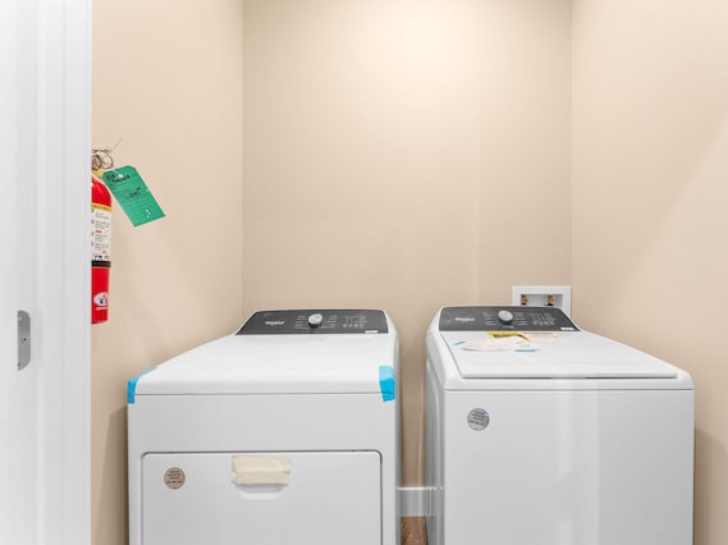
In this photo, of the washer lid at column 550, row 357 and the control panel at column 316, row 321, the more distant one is the control panel.
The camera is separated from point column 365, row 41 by 2.4 meters.
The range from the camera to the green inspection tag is 1.4 meters.
